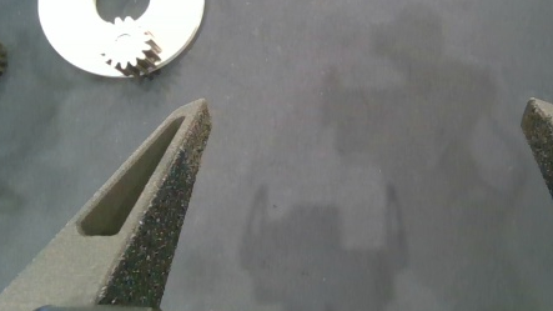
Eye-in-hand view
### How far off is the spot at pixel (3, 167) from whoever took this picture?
36.1 centimeters.

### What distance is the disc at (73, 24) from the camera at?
35.8 centimeters.

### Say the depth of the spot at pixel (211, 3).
35.9 centimeters.

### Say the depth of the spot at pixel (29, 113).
36.4 centimeters.

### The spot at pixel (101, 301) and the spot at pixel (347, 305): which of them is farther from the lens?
The spot at pixel (347, 305).

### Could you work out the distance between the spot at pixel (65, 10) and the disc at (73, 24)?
1.4 centimeters.

